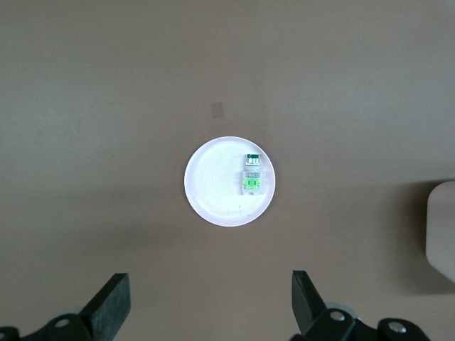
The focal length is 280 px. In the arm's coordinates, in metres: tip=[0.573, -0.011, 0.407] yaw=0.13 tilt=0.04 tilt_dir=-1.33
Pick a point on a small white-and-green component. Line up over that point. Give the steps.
Small white-and-green component: at (252, 174)
Where the gripper would land: (224, 179)
Offset right in the image ≈ 0.056 m
Offset up in the image ≈ 0.013 m
Image right, in the arm's axes = (cos(yaw), sin(yaw)) = (cos(0.13), sin(0.13)) = (0.992, 0.130)
Image up, in the arm's axes = (-sin(yaw), cos(yaw)) = (-0.130, 0.992)
Move = offset right × image right + offset up × image up = 0.056 × (0.992, 0.130) + 0.013 × (-0.130, 0.992) = (0.054, 0.020) m
New position = tip + move = (0.573, -0.011) + (0.054, 0.020) = (0.627, 0.009) m
Length of the move = √(0.054² + 0.020²) = 0.058 m
Lined up to begin with (within 0.02 m)? 0.058 ≥ 0.02, so no
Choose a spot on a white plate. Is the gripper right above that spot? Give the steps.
White plate: at (214, 173)
Where the gripper would land: (224, 179)
Offset right in the image ≈ -0.020 m
Offset up in the image ≈ 0.013 m
Image right, in the arm's axes = (cos(yaw), sin(yaw)) = (cos(0.13), sin(0.13)) = (0.992, 0.130)
Image up, in the arm's axes = (-sin(yaw), cos(yaw)) = (-0.130, 0.992)
Move = offset right × image right + offset up × image up = -0.020 × (0.992, 0.130) + 0.013 × (-0.130, 0.992) = (-0.022, 0.010) m
New position = tip + move = (0.573, -0.011) + (-0.022, 0.010) = (0.551, -0.001) m
Length of the move = √((-0.022)² + 0.010²) = 0.024 m
Lined up (within 0.02 m)? 0.024 ≥ 0.02, so no
